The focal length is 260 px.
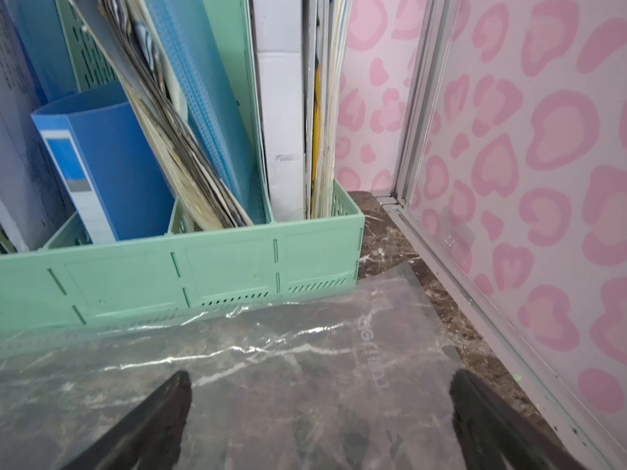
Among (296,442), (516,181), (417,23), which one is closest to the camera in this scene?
(296,442)

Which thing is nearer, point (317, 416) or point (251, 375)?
point (317, 416)

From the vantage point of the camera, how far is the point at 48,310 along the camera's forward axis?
209 mm

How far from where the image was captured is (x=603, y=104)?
0.22 metres

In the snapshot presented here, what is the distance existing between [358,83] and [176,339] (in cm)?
41.7

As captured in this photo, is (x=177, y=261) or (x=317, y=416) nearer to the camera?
(x=317, y=416)

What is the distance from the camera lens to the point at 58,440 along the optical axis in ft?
0.58

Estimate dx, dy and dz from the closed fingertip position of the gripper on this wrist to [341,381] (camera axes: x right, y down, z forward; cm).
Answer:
(2.0, 5.8, 11.5)

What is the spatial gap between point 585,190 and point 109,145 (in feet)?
1.36

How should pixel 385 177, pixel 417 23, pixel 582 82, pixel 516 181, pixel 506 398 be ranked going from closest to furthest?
pixel 506 398
pixel 582 82
pixel 516 181
pixel 417 23
pixel 385 177

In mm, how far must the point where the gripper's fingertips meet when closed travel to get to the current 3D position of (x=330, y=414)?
120

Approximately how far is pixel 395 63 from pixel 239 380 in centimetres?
46.1

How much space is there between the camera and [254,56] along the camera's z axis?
0.775ft

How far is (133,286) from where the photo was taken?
21.7 centimetres

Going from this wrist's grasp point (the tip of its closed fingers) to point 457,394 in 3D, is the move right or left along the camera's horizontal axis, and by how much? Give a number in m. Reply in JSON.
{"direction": "right", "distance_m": 0.047}

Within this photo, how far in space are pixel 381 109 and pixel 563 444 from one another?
438 mm

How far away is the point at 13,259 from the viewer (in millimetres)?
183

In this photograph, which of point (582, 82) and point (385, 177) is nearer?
point (582, 82)

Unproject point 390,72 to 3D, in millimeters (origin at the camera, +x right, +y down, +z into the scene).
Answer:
(125, -246, 425)

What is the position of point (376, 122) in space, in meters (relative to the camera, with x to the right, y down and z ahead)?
(0.110, -0.185, 0.461)

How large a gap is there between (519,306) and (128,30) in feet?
1.43

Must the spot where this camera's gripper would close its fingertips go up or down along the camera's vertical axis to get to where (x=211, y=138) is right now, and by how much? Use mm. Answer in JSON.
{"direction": "up", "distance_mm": 119}

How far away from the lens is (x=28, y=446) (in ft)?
0.57

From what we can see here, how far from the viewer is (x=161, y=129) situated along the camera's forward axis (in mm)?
188

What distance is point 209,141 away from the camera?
0.655ft

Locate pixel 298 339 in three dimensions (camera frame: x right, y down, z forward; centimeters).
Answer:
(-1.3, 8.9, 23.9)

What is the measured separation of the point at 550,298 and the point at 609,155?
0.457 ft
